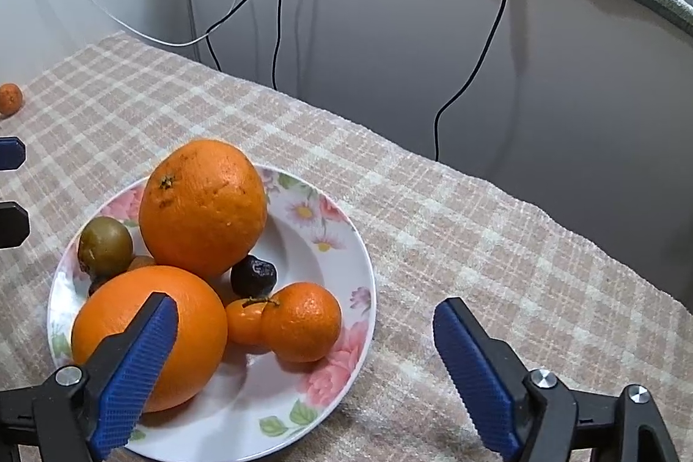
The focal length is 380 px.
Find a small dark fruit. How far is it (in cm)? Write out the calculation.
Position in the image: (254, 278)
Endpoints: (230, 278), (276, 274)
Size in the image = √((276 − 230)² + (278 − 274)²) = 46 px
True size ≈ 2.5 cm
Distance from the camera = focal length × true size ÷ size in the image = 380 × 2.5 ÷ 46 = 20.7 cm
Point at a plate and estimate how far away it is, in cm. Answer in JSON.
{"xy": [257, 405], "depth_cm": 15.8}
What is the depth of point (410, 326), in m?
0.202
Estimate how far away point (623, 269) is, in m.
0.216
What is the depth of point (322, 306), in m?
0.160
